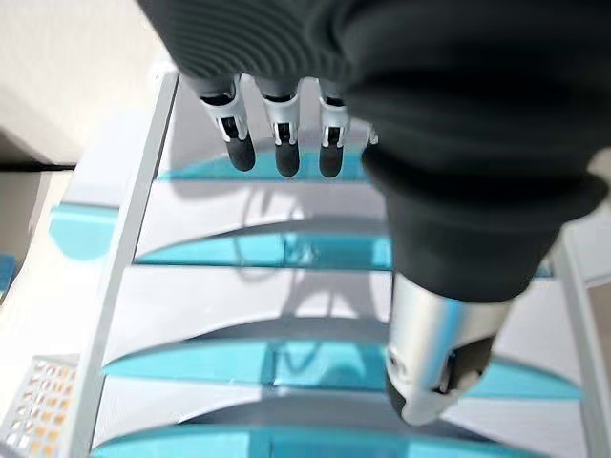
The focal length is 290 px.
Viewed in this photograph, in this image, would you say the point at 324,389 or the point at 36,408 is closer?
the point at 324,389

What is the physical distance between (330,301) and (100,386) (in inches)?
8.25

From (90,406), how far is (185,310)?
10.7cm

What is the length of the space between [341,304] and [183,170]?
0.774ft

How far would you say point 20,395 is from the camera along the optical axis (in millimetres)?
336

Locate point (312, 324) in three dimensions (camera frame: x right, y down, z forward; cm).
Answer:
(1.0, 6.0, 23.9)

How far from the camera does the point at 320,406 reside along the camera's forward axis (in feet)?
0.716

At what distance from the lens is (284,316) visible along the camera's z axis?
245mm

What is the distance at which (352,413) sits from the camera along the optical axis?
21.4 centimetres

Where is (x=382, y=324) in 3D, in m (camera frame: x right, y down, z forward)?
(0.066, 0.058, 0.233)

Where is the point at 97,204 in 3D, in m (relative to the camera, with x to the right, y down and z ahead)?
(-0.273, -0.064, 0.399)

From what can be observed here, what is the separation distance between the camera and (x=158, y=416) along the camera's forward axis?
232 mm

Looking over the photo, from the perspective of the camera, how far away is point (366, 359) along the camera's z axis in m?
0.225

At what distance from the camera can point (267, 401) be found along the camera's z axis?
8.82 inches

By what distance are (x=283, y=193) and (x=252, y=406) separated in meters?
0.193

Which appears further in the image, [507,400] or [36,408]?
[36,408]

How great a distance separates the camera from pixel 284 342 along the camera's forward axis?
9.32 inches

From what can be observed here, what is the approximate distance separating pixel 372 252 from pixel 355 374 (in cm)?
10.2

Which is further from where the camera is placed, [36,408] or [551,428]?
[36,408]

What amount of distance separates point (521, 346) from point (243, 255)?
24.3 centimetres

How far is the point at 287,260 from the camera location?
0.878 ft
